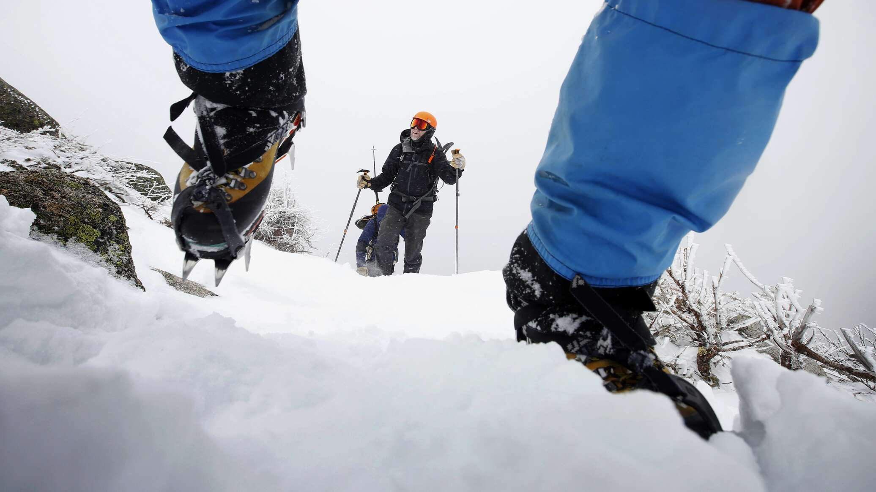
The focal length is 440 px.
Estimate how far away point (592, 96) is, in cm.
95.6
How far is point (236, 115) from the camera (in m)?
1.178
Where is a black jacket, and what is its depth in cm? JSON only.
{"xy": [414, 173], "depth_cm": 443.3}
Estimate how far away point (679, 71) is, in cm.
88.2
